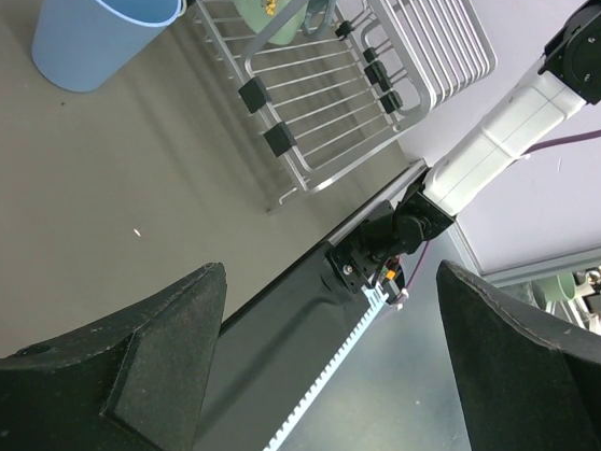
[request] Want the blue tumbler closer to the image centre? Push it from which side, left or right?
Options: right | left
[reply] left
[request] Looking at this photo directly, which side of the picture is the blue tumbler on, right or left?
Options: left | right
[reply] left
